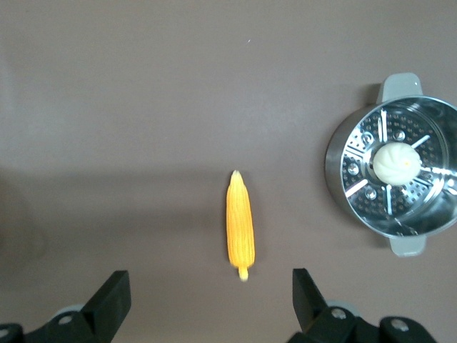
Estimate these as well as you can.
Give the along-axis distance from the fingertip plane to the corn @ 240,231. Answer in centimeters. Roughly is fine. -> about 33 cm
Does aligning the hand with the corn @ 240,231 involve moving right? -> yes
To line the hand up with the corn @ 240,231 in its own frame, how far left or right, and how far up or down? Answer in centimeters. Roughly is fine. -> 3 cm to the right; 9 cm down
